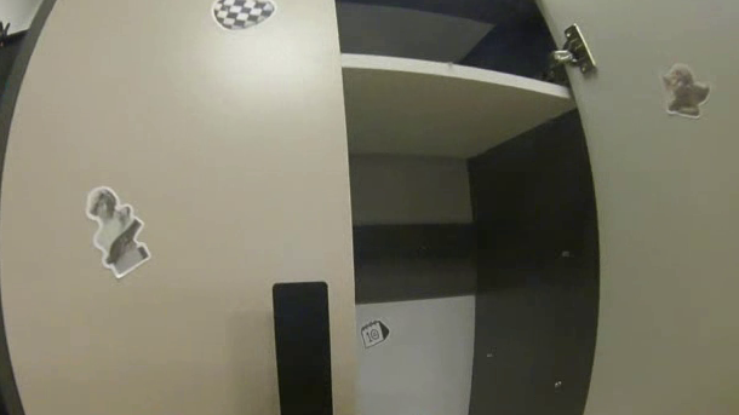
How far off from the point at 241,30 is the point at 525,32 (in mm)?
317

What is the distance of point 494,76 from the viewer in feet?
1.05

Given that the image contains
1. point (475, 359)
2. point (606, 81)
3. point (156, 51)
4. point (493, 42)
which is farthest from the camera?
point (475, 359)

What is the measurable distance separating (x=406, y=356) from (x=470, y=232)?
0.23 m

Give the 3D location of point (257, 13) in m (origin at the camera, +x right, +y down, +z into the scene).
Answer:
(-0.079, -0.176, 0.261)

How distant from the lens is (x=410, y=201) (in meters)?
0.56

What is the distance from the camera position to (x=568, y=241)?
1.166 ft

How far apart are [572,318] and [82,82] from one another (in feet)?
1.59

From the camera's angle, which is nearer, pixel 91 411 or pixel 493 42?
pixel 91 411

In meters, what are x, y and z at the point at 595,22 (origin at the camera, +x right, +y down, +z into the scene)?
(0.214, -0.204, 0.278)

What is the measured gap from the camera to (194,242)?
8.65 inches

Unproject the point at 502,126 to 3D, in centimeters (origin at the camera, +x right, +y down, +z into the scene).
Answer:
(15.6, -11.1, 43.1)

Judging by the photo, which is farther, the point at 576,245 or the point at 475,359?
the point at 475,359

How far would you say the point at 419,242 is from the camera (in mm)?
549

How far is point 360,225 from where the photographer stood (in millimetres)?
529

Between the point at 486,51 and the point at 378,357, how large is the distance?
0.51 m

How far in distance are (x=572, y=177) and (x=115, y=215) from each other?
390 mm

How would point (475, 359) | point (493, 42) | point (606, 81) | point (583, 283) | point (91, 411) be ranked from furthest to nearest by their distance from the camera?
point (475, 359) → point (493, 42) → point (583, 283) → point (606, 81) → point (91, 411)

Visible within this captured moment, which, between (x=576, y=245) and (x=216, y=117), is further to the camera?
(x=576, y=245)

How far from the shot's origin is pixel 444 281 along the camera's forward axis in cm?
55.0

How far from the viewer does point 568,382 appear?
0.32 m

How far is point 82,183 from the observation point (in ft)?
0.67

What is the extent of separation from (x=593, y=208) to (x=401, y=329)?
32.6 cm
